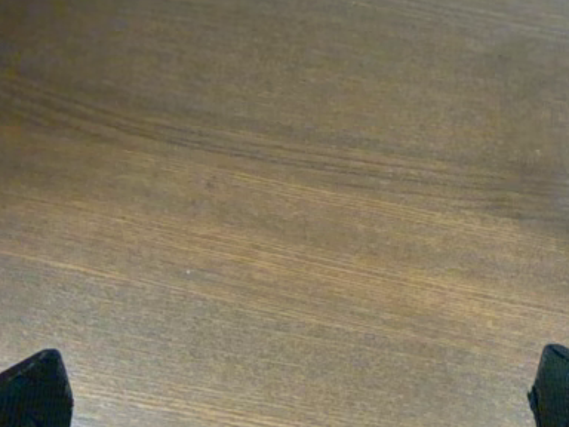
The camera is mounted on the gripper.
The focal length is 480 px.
Which is at less depth: the point at (335, 368) or the point at (480, 144)?
The point at (335, 368)
How far away from the viewer does the point at (507, 289) sit? A rough figure will do. Spell it out.
Three hundred twenty-three millimetres
The point at (265, 380) — depth? A rough figure will do. Spell it out.
Three hundred eight millimetres
Compute the depth of the point at (249, 414) in camera coordinates. A rough figure will do. Spell it out.
Three hundred one millimetres
The point at (334, 273) closer than the point at (354, 94)? True or false?
True
Length of the straight line joining the point at (265, 380) and the point at (507, 289)? A rough figure will do. Spell it out.
One hundred seventy-three millimetres
How far apart, point to point, are the point at (334, 273) and the point at (335, 368)? A rough figure will do. Spell it out.
Sixty-two millimetres
